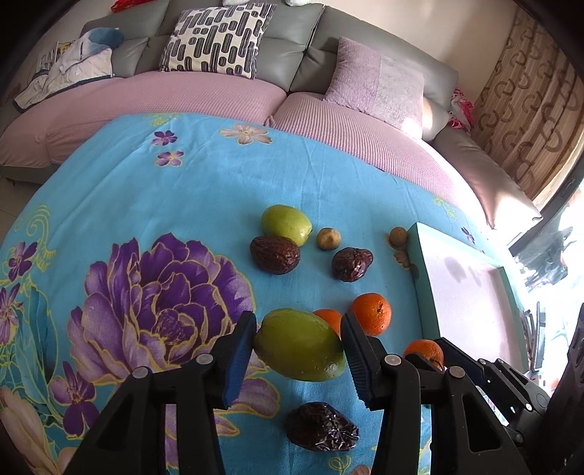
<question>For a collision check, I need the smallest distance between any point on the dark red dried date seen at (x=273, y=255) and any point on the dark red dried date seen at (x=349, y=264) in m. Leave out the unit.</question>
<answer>0.035</answer>
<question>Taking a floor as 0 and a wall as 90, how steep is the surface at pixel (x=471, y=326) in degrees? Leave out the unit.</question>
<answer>2</answer>
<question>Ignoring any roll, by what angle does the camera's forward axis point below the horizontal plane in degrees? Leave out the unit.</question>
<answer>47</answer>
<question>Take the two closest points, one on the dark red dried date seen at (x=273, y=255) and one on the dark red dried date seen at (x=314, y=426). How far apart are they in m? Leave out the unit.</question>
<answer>0.103</answer>
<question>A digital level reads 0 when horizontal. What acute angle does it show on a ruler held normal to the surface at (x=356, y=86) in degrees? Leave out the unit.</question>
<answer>38</answer>
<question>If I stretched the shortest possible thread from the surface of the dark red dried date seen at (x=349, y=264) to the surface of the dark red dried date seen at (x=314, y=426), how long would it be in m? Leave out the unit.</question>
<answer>0.111</answer>
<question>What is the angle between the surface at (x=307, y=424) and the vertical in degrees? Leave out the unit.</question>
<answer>59</answer>
